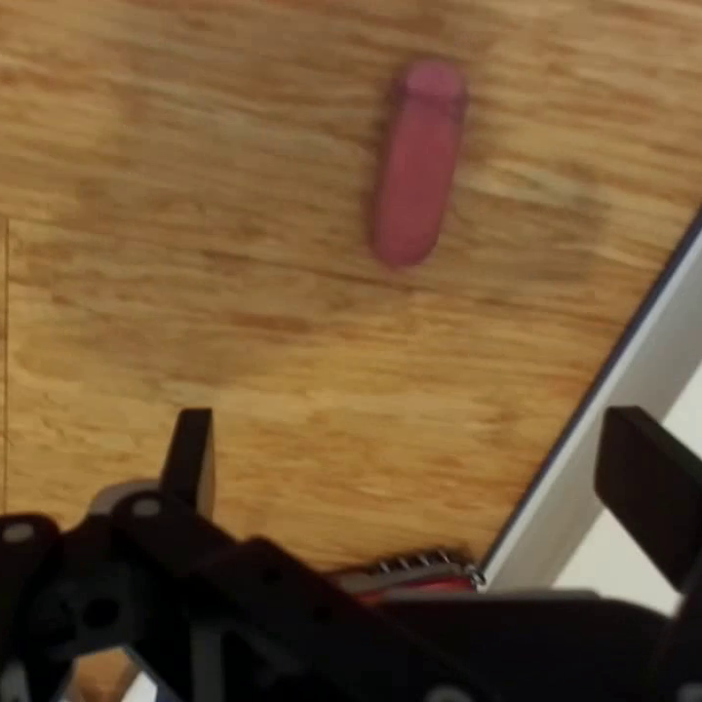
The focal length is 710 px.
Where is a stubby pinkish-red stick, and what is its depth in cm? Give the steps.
Pixel: (425, 135)
Edge pixels: (399, 267), (439, 61)
Span in pixels = √((439 − 399)² + (267 − 61)²) = 210 px
Actual span ≈ 5.9 cm
Depth = focal length × actual span / span in pixels = 710 × 5.9 / 210 = 19.9 cm
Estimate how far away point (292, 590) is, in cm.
8.9
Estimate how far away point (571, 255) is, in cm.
23.2
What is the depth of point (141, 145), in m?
0.22
